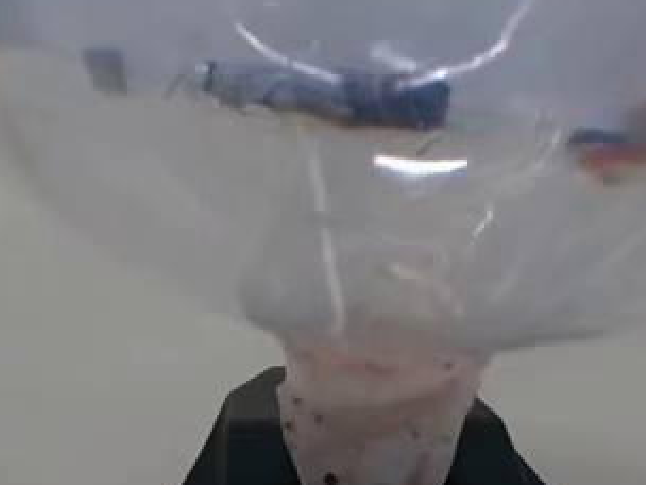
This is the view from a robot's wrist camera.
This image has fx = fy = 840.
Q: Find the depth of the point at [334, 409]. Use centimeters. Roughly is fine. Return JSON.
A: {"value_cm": 6}
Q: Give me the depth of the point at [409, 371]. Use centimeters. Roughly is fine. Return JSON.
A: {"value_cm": 6}
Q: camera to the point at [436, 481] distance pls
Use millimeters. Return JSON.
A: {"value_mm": 66}
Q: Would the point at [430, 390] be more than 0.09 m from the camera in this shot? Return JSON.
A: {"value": false}
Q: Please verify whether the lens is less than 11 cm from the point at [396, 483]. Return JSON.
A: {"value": true}
